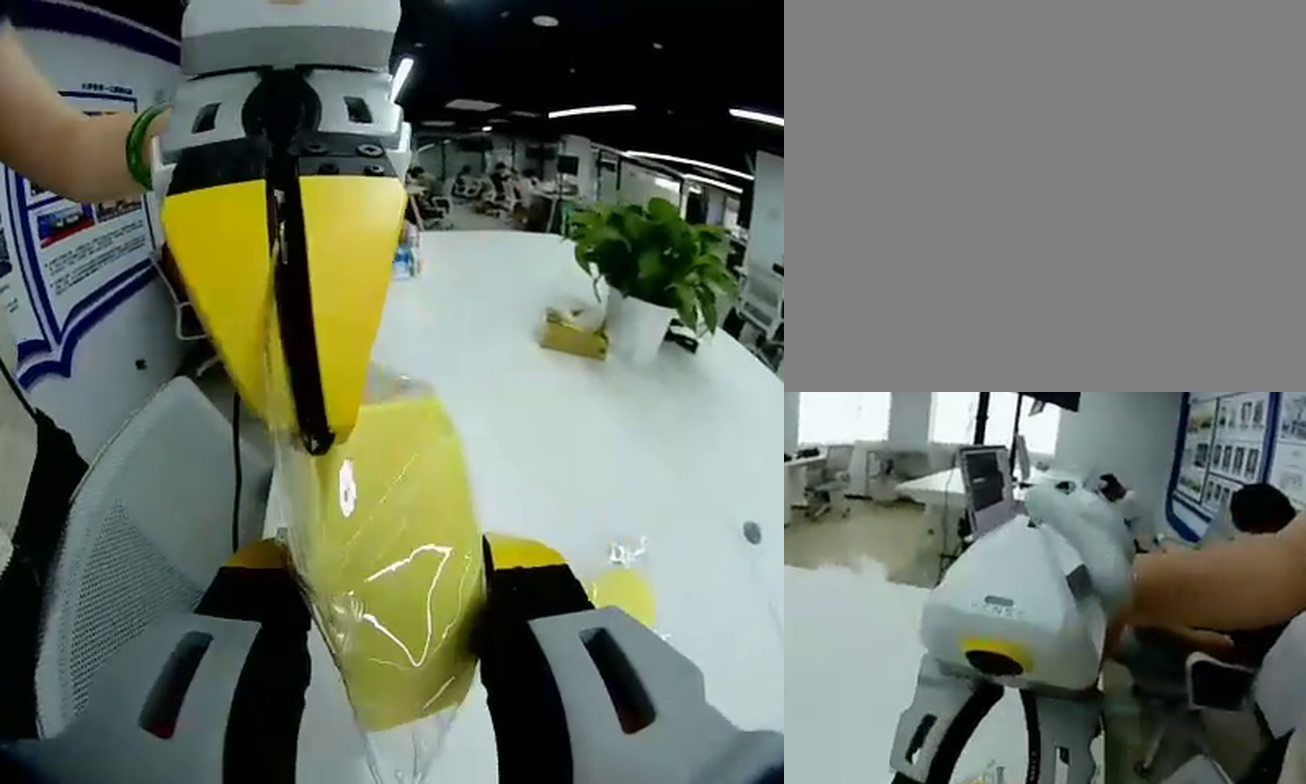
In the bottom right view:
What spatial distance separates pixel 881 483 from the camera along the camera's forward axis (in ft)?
14.97

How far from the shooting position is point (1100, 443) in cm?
437.6

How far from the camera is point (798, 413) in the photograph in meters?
4.29

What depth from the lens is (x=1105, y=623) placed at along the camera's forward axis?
14.7 cm

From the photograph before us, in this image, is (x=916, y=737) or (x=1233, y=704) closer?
(x=916, y=737)

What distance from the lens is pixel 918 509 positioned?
482.4 centimetres

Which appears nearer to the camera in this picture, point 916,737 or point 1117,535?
point 1117,535

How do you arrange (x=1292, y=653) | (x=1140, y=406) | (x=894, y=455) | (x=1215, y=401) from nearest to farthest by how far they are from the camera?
(x=1292, y=653) → (x=1215, y=401) → (x=1140, y=406) → (x=894, y=455)

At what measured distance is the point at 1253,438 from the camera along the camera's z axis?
2.27 meters

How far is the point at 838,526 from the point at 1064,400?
3.69 meters

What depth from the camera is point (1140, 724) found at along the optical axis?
1700 mm

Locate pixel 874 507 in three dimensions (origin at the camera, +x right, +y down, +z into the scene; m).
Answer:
(-2.363, -1.188, 4.726)

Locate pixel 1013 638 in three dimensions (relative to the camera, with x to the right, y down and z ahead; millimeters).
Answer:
(-10, 17, 123)

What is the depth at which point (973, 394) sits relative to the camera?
445.2cm

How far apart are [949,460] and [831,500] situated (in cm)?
166.8

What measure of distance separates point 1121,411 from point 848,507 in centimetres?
382.0

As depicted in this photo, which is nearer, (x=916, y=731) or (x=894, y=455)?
(x=916, y=731)

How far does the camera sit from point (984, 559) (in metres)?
0.14

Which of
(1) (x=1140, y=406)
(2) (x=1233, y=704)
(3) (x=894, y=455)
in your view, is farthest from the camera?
(3) (x=894, y=455)

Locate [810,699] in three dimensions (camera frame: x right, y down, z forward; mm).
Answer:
(-364, 173, 472)

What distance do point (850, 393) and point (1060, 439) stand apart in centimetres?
312.7

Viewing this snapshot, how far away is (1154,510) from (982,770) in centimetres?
471.6

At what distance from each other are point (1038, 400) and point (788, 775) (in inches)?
40.88
